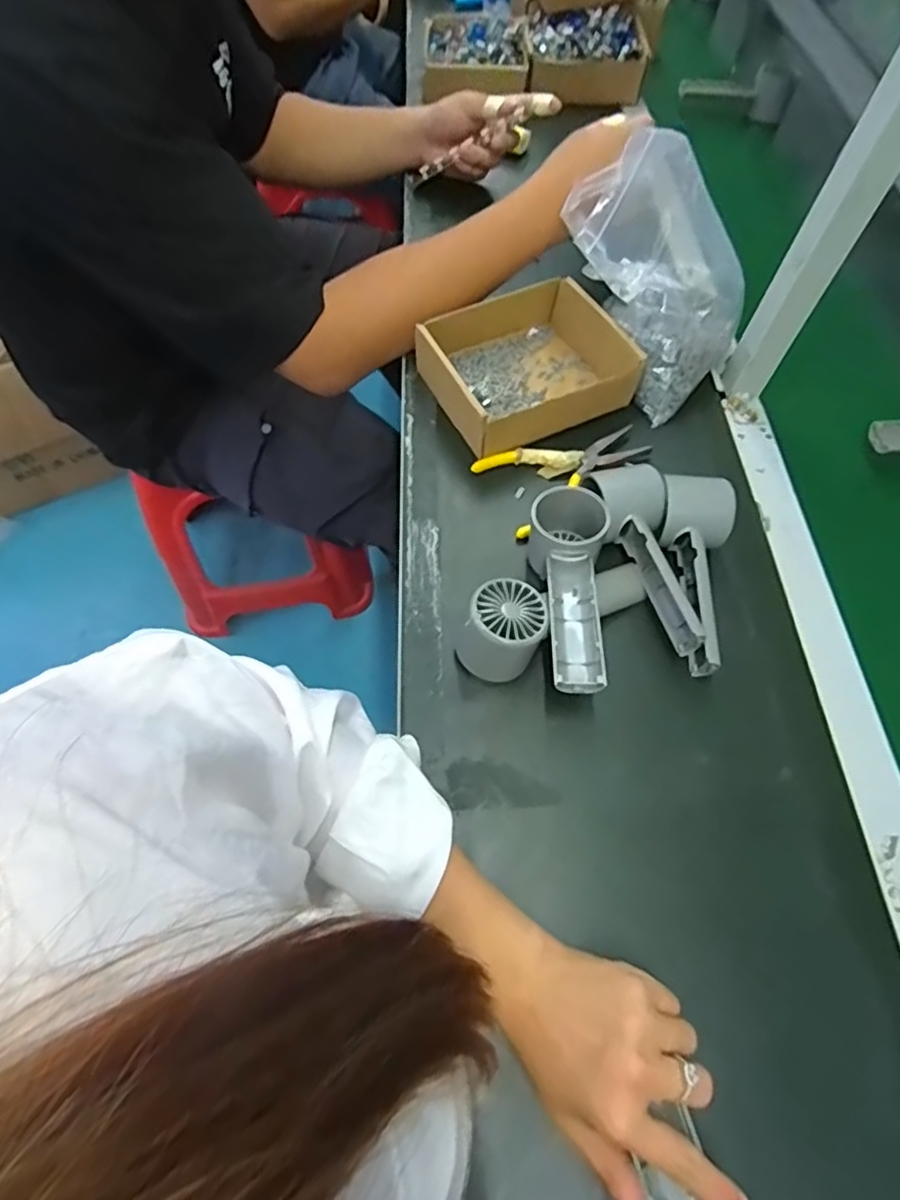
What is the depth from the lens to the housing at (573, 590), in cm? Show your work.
Opposite edges: (567, 485), (564, 693)
True span parallel to the image plane ≈ 15.3 cm
Span in pixels = √((567 − 564)² + (693 − 485)²) = 208 px
Focal length ≈ 620 px
Depth = focal length × true span ÷ span in pixels = 620 × 15.3 ÷ 208 = 45.6 cm
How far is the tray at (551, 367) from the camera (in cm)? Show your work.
Opposite edges: (435, 400), (622, 329)
True span parallel to the image plane ≈ 18.7 cm
Span in pixels = √((622 − 435)² + (400 − 329)²) = 200 px
Depth = focal length × true span ÷ span in pixels = 620 × 18.7 ÷ 200 = 58.0 cm
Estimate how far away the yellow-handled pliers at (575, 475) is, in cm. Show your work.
Opposite edges: (515, 538), (648, 445)
True span parallel to the image plane ≈ 14.3 cm
Span in pixels = √((648 − 515)² + (538 − 445)²) = 162 px
Depth = focal length × true span ÷ span in pixels = 620 × 14.3 ÷ 162 = 54.7 cm
